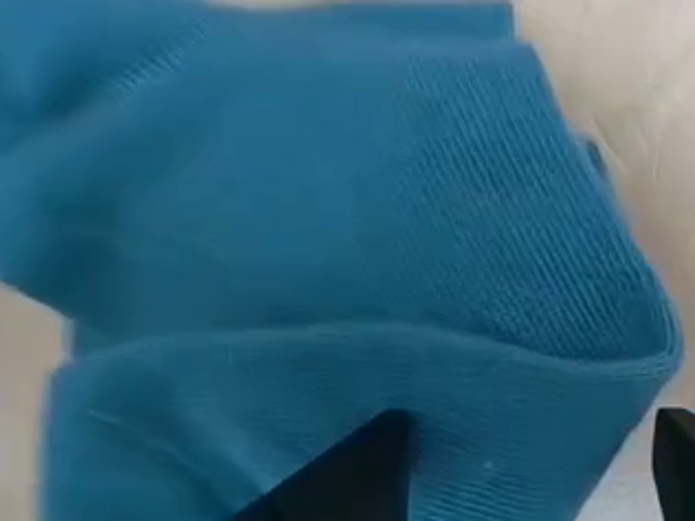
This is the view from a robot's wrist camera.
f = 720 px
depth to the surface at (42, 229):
131 mm
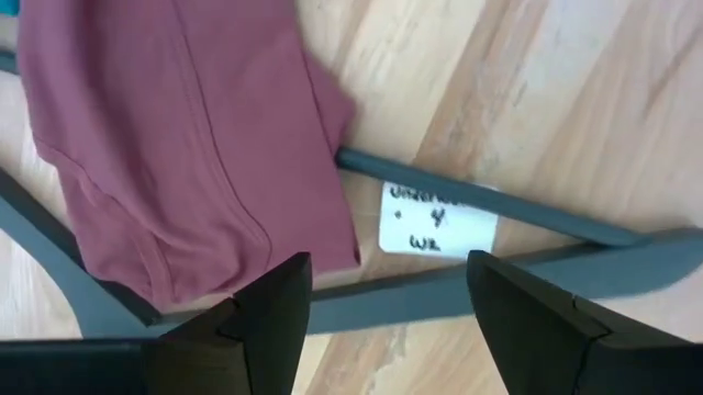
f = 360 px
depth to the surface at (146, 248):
196 mm
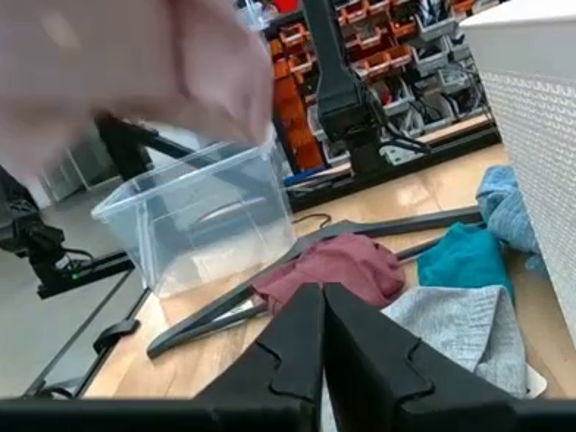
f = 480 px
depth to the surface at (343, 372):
81 mm
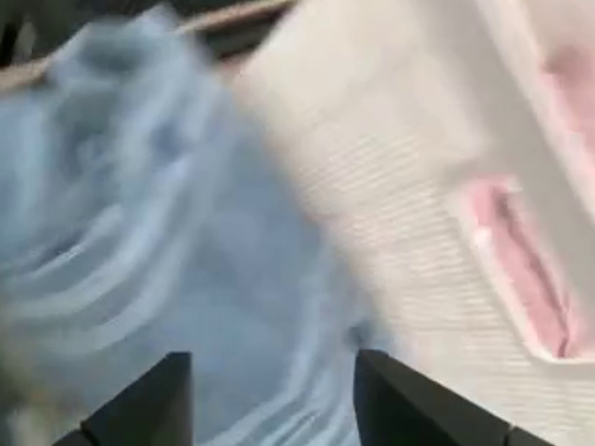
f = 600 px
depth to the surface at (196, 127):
211 mm
